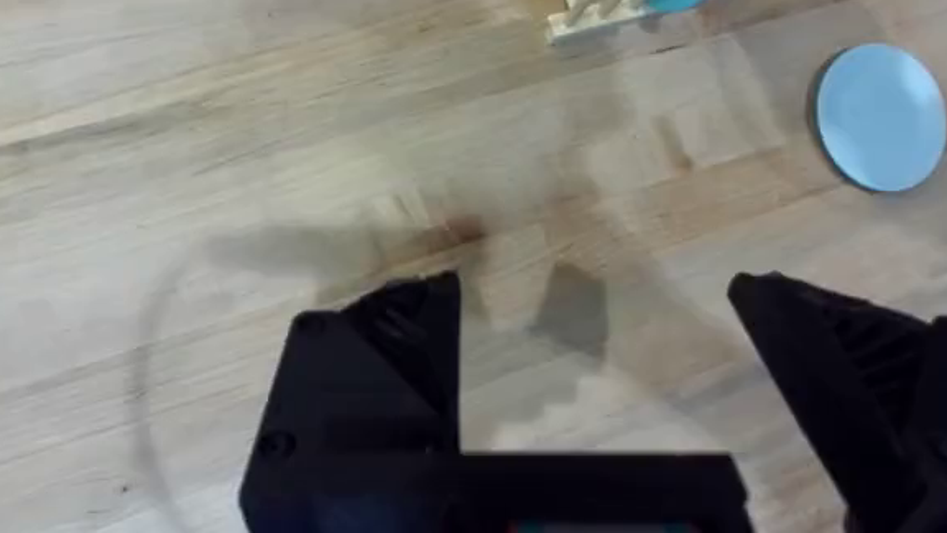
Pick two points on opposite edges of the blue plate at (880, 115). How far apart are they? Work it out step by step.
Real size ≈ 11.8 cm
Opposite edges: (845, 48), (914, 187)
Apparent size = √((914 − 845)² + (187 − 48)²) = 155 px
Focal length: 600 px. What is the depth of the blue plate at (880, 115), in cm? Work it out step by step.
Depth = focal length × real size ÷ apparent size = 600 × 11.8 ÷ 155 = 45.7 cm
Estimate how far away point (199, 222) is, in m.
0.37
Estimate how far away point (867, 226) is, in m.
0.46
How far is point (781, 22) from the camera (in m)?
0.46
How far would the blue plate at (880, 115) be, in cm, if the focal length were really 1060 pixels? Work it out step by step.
Depth = focal length × real size ÷ apparent size = 1060 × 11.8 ÷ 155 = 80.7 cm
